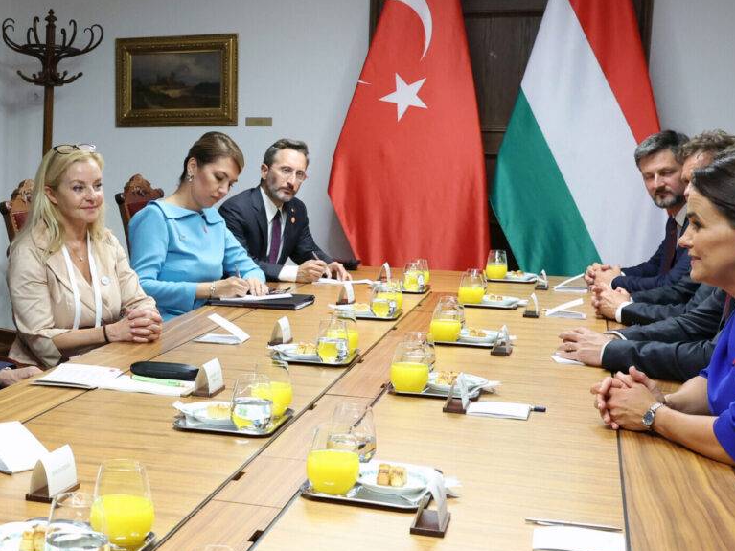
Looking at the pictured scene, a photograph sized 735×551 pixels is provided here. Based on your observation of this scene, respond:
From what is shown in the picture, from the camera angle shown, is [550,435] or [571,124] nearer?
[550,435]

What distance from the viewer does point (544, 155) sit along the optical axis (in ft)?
18.1

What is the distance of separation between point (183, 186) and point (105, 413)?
195cm

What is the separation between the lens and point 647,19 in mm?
5457

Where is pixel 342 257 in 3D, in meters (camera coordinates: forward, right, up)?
(6.10, -0.15, 0.11)

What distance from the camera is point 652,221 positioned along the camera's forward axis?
17.6ft

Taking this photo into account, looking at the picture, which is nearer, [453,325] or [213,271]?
[453,325]

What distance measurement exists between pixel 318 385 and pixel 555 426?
569 mm

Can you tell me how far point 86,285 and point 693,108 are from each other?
3.68m

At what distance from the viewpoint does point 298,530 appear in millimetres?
1440

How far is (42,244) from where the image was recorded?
2.98 metres

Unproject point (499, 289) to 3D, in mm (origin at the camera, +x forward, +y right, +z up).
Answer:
(4242, 553, -60)

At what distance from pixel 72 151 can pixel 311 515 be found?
6.20ft

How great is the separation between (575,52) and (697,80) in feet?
2.16

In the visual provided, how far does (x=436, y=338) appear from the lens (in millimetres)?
2925

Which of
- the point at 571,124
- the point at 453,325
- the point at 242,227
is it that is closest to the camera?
the point at 453,325

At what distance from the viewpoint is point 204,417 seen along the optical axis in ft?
6.42

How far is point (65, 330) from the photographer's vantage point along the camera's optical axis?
2962 mm

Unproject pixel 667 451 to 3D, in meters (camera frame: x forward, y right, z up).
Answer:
(1.95, 0.57, -0.34)

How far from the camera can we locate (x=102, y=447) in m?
1.78

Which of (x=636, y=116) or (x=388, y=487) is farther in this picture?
(x=636, y=116)

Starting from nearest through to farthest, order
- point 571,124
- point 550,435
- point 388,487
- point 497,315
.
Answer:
point 388,487, point 550,435, point 497,315, point 571,124

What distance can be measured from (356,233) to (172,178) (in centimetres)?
131
